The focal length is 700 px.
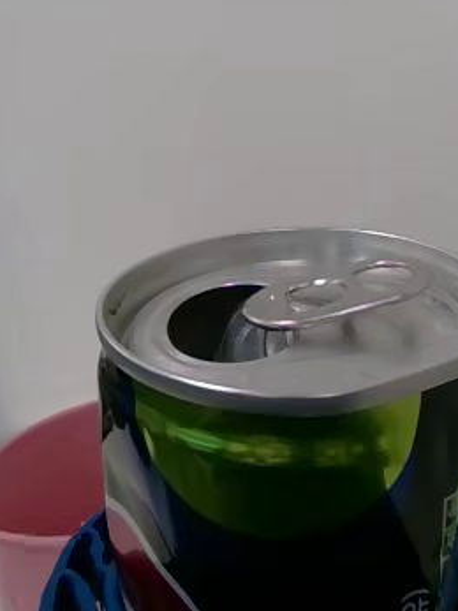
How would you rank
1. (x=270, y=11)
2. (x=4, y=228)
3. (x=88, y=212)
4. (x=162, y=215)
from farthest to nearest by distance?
(x=4, y=228) → (x=88, y=212) → (x=162, y=215) → (x=270, y=11)

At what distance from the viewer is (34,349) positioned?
0.740m

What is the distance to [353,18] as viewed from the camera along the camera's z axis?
0.310m

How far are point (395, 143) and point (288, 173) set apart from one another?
77 millimetres

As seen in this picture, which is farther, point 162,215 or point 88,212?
point 88,212

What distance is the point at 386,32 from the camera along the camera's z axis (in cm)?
29.8

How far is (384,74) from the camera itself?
1.001 ft

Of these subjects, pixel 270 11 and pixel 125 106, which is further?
pixel 125 106

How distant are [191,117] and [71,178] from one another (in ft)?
0.603

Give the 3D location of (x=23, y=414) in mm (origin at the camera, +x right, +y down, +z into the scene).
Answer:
(-231, 123, 819)

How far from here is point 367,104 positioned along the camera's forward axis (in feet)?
1.041

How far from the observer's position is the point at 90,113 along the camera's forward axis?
1.724ft

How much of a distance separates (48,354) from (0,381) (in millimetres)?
159

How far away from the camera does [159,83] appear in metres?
0.445

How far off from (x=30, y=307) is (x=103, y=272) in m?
0.171

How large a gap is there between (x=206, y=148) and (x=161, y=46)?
0.074 m

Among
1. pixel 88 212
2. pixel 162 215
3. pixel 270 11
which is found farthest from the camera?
pixel 88 212

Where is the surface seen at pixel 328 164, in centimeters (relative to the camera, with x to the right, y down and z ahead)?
(5.1, -7.2, 34.8)

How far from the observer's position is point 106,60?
0.487m

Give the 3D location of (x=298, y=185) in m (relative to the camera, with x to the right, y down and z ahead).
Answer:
(0.038, -0.065, 0.370)

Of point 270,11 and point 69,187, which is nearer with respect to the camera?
point 270,11

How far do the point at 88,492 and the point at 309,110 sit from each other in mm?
297

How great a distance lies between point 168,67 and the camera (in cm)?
43.3
